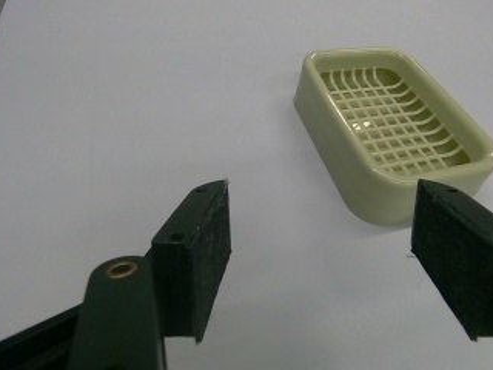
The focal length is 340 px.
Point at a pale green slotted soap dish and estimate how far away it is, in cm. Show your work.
Location: (393, 134)
Edge pixels: (322, 159), (448, 94)
Size in pixels = √((448 − 322)² + (159 − 94)²) = 142 px
Actual size ≈ 9.2 cm
Depth = focal length × actual size / size in pixels = 340 × 9.2 / 142 = 22.0 cm
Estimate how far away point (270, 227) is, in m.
0.171
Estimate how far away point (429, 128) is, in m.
0.218
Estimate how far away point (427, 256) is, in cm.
9.6
